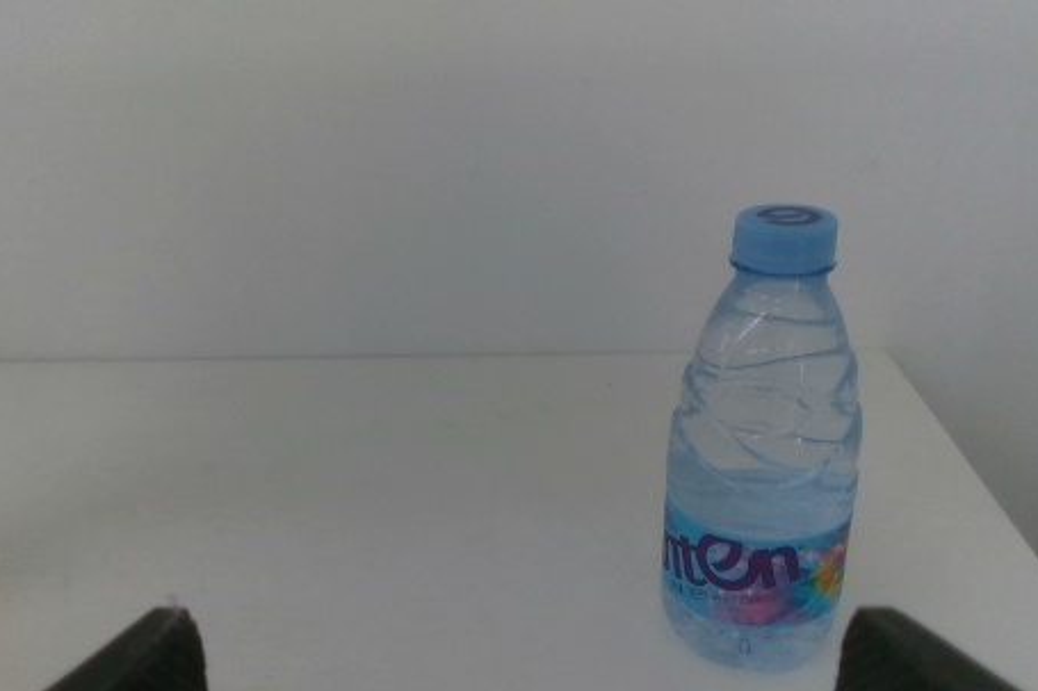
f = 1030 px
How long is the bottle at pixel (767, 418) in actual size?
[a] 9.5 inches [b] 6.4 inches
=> b
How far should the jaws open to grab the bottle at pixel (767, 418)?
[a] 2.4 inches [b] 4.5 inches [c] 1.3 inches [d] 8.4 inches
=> a
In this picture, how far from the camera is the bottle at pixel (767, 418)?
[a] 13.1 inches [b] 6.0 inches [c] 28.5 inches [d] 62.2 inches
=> a
